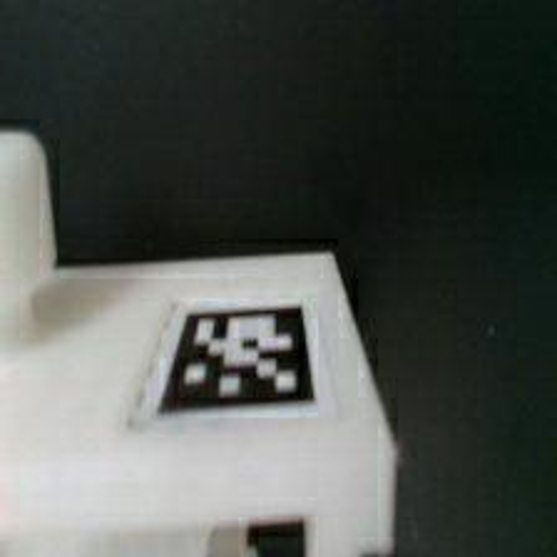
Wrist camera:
(1) the spot at (220,55) further than 0.2 m from cam
Answer yes or no.
Solution: No
(2) Tell me the distance from the viewpoint to the spot at (488,60).
Solution: 0.090 m
(3) Depth reading at the spot at (339,73)?
Solution: 0.089 m
(4) Using depth, how far is the spot at (423,247) from the spot at (456,145)?
Solution: 0.015 m
(5) camera to the spot at (423,247) distance pls
Solution: 0.097 m
